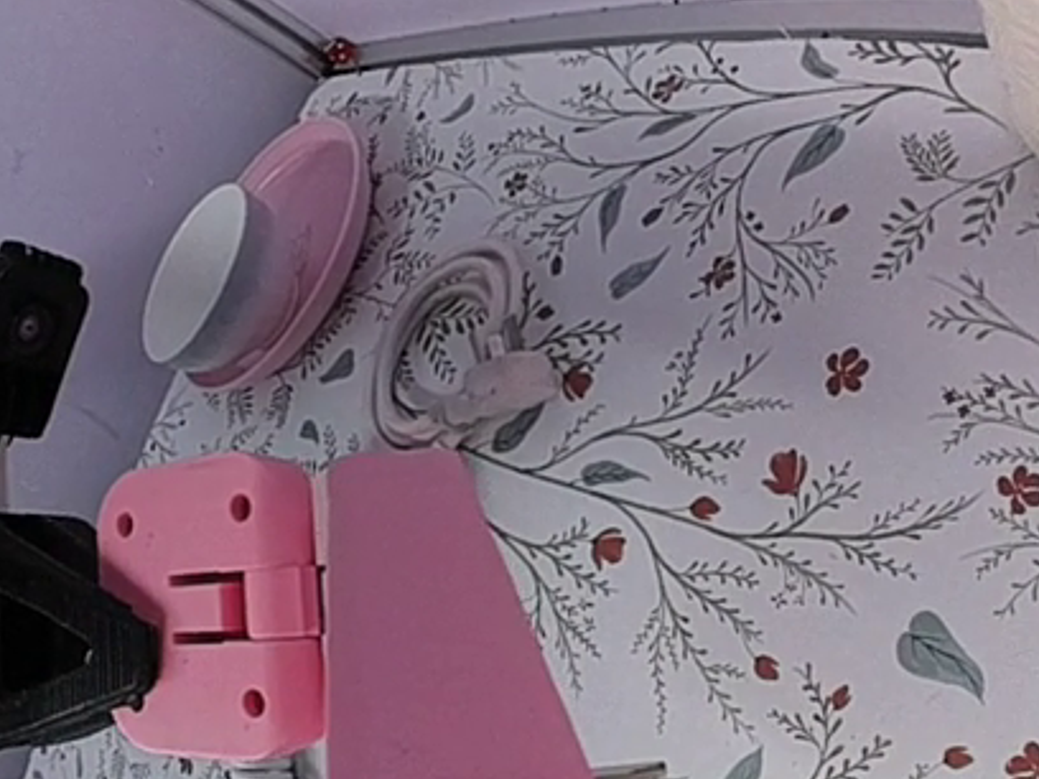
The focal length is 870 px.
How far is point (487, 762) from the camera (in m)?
0.093
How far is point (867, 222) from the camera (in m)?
0.280
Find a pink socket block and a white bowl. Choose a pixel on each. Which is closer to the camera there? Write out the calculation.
Pink socket block: pixel (207, 538), depth ≈ 17.7 cm
White bowl: pixel (222, 291), depth ≈ 46.4 cm
Compare the depths: 17.7 < 46.4
Closer to the camera: pink socket block
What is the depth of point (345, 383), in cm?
47.6
